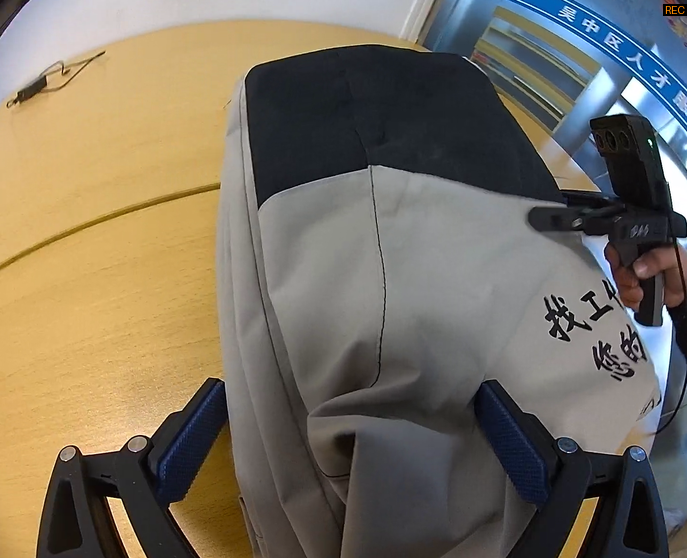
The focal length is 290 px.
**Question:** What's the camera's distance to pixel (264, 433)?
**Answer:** 8.5 cm

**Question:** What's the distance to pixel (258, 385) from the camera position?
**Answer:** 9.3 cm

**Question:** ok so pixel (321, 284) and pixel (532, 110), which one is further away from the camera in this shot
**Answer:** pixel (532, 110)

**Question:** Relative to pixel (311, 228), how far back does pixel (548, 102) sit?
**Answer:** 44.6 cm

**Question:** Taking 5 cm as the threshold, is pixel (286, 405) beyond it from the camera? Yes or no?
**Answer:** yes

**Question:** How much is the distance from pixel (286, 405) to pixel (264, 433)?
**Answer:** 1.3 cm

